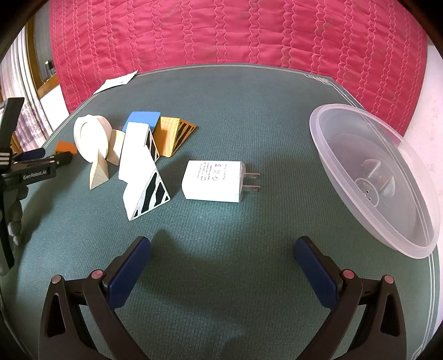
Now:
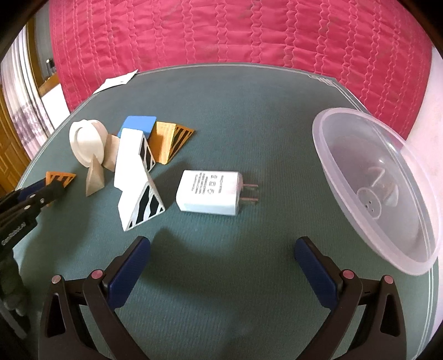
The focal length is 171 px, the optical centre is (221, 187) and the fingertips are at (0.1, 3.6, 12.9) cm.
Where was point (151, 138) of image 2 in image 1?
[155, 132]
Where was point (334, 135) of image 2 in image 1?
[332, 131]
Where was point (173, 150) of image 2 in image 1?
[177, 144]
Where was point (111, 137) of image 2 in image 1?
[115, 132]
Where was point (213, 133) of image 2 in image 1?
[214, 129]
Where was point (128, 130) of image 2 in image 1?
[133, 123]
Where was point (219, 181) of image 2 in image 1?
[223, 169]
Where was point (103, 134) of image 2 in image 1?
[108, 129]
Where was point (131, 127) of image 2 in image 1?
[136, 121]
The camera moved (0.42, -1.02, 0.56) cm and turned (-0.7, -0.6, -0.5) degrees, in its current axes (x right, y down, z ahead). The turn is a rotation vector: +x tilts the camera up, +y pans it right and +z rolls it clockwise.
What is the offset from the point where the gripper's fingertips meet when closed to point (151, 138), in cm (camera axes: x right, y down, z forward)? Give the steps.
Same point in image 1: (155, 132)
Lens distortion: small
Corrected for the turn = (155, 132) rotated by (0.7, 0.6, 0.5) degrees = (157, 129)
Parallax in y = 129 - 138 = -9 px, too small to triangulate
Depth ≈ 16.0 cm
Right of the camera ≈ -7.2 cm
Down from the camera ≈ -5.1 cm
From the fingertips = (right, down, depth) - fingertips = (-7.2, -5.1, 16.0) - (0.1, 3.6, 12.9) = (-7.3, -8.7, 3.1) cm
Between the fingers? no
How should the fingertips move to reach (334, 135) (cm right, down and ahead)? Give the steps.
Same point in image 1: (332, 131)
Lens distortion: too large to triangulate
Depth ≈ 16.5 cm
Right of the camera ≈ 13.5 cm
Down from the camera ≈ -6.2 cm
From the fingertips = (right, down, depth) - fingertips = (13.5, -6.2, 16.5) - (0.1, 3.6, 12.9) = (13.4, -9.8, 3.6) cm
Between the fingers? no
